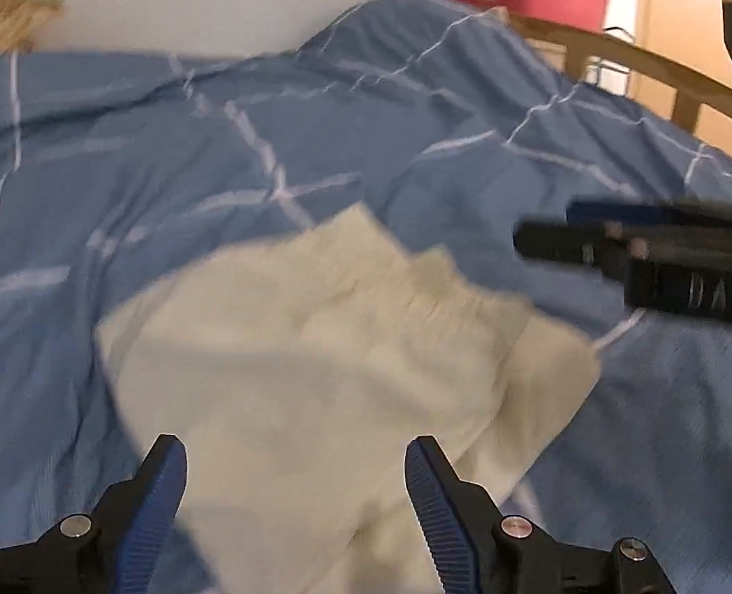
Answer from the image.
- How far back from the lens is the spot at x=335, y=389 in centimeters? Leave out the unit.
= 19
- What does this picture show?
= A crumpled cream-colored cloth item lies on blue bedding with pale lines, with black gripper fingers in the foreground.
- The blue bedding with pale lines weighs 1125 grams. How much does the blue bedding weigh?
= The blue bedding weighs 1125 grams.
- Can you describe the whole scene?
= A cream garment or cloth with a gathered section lies on rumpled blue fabric patterned with white lines. Two black gripper fingers reach in from the bottom, and another dark mechanical part with lettering enters from the right. A brown rail and a patch of red are visible in the background at the top right.
- Is point x=580, y=176 or is point x=295, y=444 the farther one from the camera?
= point x=580, y=176
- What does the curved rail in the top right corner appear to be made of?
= Wood, by the look of it
